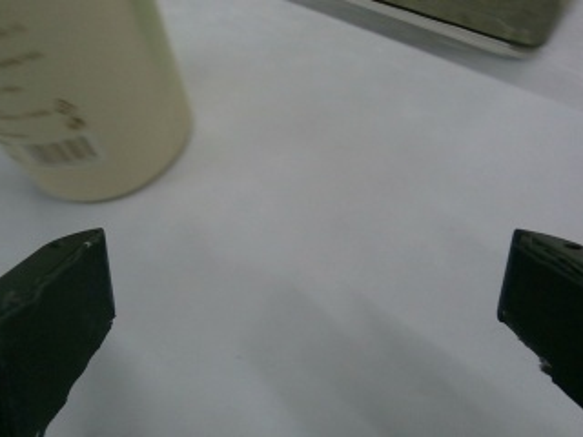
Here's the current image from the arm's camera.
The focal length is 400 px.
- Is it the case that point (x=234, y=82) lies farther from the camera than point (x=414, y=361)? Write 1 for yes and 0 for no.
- 1
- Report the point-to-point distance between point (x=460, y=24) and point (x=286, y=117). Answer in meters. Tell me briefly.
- Straight-line distance, point (x=460, y=24) to point (x=286, y=117): 0.102 metres.
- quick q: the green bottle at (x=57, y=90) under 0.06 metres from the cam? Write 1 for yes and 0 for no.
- 0
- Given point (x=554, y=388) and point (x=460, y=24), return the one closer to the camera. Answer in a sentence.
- Out of point (x=554, y=388) and point (x=460, y=24), closest to the camera is point (x=554, y=388).
